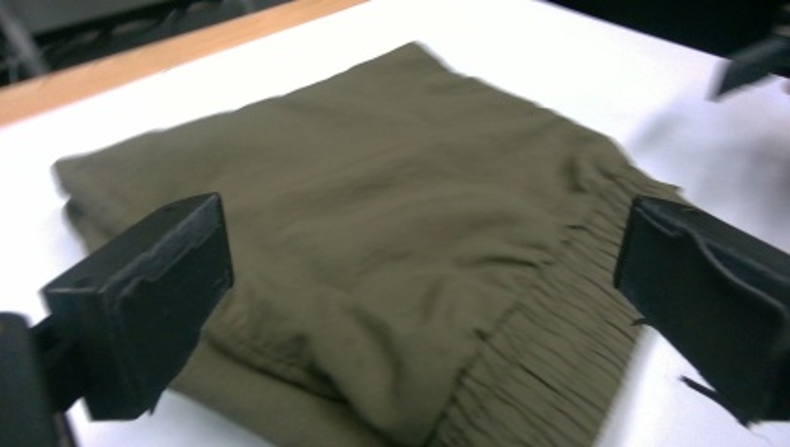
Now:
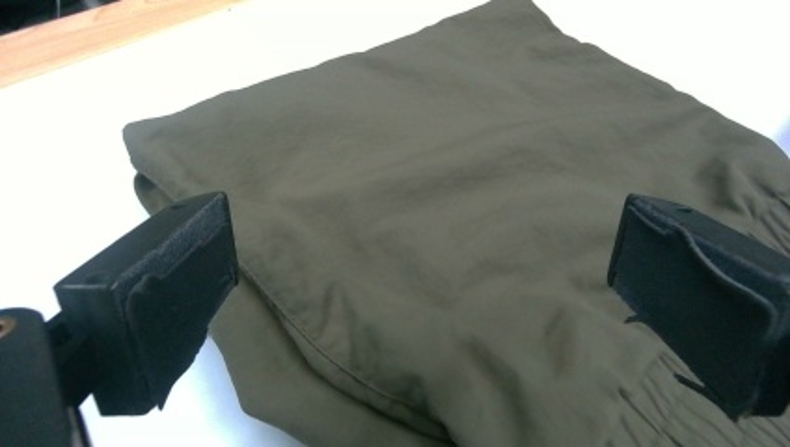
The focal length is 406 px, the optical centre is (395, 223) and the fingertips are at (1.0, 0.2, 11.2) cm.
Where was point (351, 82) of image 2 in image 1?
[268, 120]
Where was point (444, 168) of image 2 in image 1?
[346, 180]
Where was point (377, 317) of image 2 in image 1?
[277, 297]
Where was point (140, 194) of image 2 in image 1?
[69, 222]
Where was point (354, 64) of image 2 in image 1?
[273, 105]
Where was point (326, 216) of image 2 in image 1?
[241, 226]
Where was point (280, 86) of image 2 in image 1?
[201, 125]
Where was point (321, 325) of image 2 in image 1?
[225, 305]
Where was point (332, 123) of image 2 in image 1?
[249, 152]
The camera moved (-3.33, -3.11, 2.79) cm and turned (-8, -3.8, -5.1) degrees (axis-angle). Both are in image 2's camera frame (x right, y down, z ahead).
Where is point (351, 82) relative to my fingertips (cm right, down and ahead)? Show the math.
Match in image 1: (268, 120)
Lens distortion: small
With the camera's turn undone = (268, 120) rotated by (8, 3.8, 5.1) degrees = (304, 49)
Parallax in x = 304 - 351 = -47 px
Pixels from centre = 304 - 395 = -91 px
Depth = (focal length * move right - pixels from centre * move ahead) / parallax = (406 * (-3.33) - (-91) * 2.79) / (-47) = (-1351.98 - (-253.89)) / (-47) = -1098.09 / (-47) = 23.4 cm
Right of the camera = (x - centre x) * depth / focal length = (351 - 395) * 23.4 / 406 = -2.5 cm
Down from the camera = (y - centre y) * depth / focal length = (82 - 223) * 23.4 / 406 = -8.1 cm
Offset = (right, down, depth) - fingertips = (-2.5, -8.1, 23.4) - (1.0, 0.2, 11.2) = (-3.5, -8.3, 12.2) cm
Would closing now pinch that exact spot? no
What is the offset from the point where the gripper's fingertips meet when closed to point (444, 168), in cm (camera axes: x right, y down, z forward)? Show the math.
Match in image 1: (346, 180)
Lens distortion: small
With the camera's turn undone = (346, 180) rotated by (8, 3.8, 5.1) degrees = (379, 119)
Parallax in x = 379 - 444 = -65 px
Pixels from centre = 379 - 395 = -16 px
Depth = (focal length * move right - pixels from centre * move ahead) / parallax = (406 * (-3.33) - (-16) * 2.79) / (-65) = (-1351.98 - (-44.64)) / (-65) = -1307.34 / (-65) = 20.1 cm
Right of the camera = (x - centre x) * depth / focal length = (444 - 395) * 20.1 / 406 = 2.4 cm
Down from the camera = (y - centre y) * depth / focal length = (168 - 223) * 20.1 / 406 = -2.7 cm
Offset = (right, down, depth) - fingertips = (2.4, -2.7, 20.1) - (1.0, 0.2, 11.2) = (1.4, -2.9, 8.9) cm
Would closing now pinch that exact spot? no
